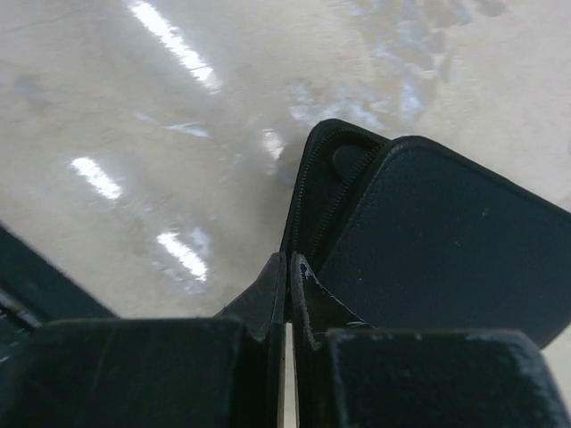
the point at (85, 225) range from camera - 216 millimeters
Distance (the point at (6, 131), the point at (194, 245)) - 127 millimeters
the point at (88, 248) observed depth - 218 millimeters
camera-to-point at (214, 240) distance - 230 millimeters
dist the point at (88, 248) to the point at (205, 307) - 82 millimeters
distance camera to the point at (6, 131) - 204 millimeters
